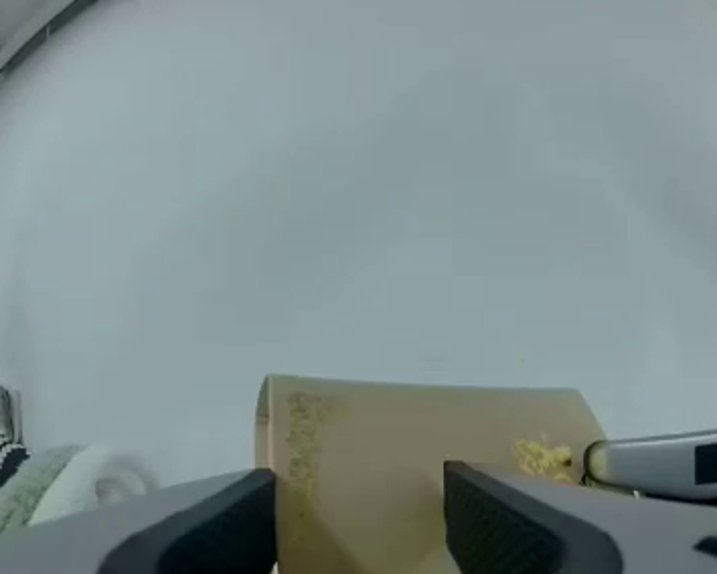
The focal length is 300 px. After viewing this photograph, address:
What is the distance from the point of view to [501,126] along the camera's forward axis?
1.463 feet

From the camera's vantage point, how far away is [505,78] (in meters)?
0.464

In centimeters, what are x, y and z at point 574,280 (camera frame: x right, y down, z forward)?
(30.6, -1.4, 38.2)

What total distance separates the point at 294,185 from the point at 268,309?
0.204 m

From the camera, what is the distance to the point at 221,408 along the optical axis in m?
0.429

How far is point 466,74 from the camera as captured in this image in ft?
1.566

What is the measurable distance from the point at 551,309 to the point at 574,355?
7.3 centimetres

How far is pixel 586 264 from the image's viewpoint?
38.3 cm

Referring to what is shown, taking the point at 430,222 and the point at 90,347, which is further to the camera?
the point at 90,347

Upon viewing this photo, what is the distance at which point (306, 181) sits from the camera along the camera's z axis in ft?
1.579

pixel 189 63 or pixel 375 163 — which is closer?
pixel 375 163

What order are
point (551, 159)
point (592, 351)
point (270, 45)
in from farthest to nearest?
point (270, 45), point (551, 159), point (592, 351)

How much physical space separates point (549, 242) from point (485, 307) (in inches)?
5.54

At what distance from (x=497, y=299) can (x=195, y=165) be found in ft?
1.903

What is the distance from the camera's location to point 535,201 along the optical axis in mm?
413

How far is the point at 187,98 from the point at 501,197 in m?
0.685

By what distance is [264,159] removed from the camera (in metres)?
0.507

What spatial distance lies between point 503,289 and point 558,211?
0.502ft

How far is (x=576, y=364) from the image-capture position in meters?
0.361

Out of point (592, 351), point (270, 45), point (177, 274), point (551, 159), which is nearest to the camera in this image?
point (592, 351)

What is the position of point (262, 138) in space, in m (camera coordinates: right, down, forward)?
(-0.173, -0.270, 0.518)

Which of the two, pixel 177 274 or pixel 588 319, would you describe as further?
pixel 177 274

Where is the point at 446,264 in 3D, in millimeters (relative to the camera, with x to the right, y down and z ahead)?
(122, -32, 414)
